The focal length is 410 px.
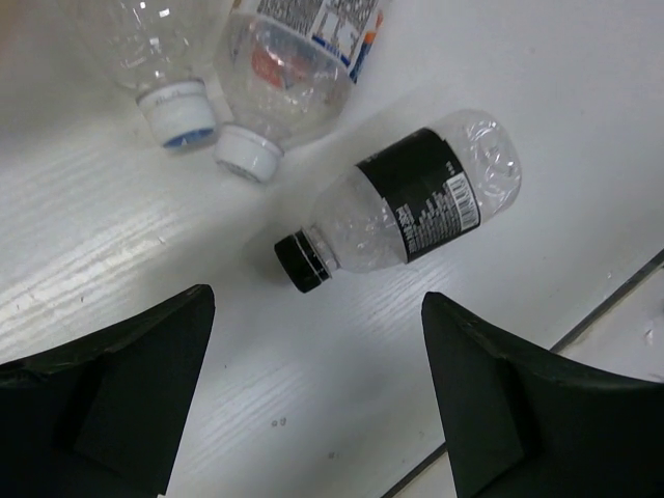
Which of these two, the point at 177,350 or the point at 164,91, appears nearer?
the point at 177,350

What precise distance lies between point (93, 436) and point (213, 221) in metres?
0.158

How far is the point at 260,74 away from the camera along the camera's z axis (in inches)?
7.23

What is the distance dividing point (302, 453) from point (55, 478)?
0.192 meters

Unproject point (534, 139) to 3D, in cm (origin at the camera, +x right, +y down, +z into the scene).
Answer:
(14.8, -8.3, 29.5)

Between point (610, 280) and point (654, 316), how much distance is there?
0.176 ft

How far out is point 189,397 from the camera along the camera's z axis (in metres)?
0.129

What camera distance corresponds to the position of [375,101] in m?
0.254

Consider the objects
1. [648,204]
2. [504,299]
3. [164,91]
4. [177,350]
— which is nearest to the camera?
[177,350]

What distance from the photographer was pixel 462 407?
103 millimetres

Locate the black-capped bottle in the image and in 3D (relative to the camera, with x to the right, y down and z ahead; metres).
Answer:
(405, 213), at (0.035, -0.019, 0.197)

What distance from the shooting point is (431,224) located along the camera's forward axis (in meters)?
0.201

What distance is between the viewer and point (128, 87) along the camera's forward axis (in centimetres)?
19.6

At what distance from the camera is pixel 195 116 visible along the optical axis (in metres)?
0.183

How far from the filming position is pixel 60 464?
0.070m

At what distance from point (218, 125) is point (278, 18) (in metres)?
0.072

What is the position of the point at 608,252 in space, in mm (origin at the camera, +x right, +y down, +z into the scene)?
(219, 0, 319)

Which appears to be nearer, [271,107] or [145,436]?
[145,436]
